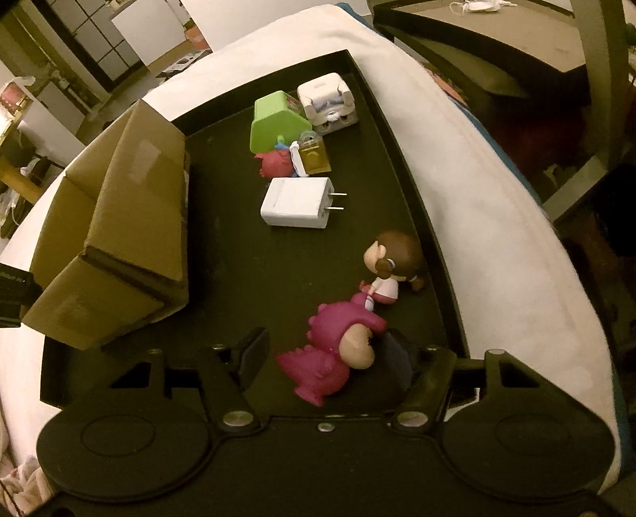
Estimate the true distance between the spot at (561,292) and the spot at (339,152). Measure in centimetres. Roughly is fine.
19 cm
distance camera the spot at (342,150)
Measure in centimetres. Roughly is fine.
23 cm
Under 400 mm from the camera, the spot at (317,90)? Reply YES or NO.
YES
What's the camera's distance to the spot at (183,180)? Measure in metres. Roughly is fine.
0.23 m
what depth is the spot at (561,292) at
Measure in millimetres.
138 mm
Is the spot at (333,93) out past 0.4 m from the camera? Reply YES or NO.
NO
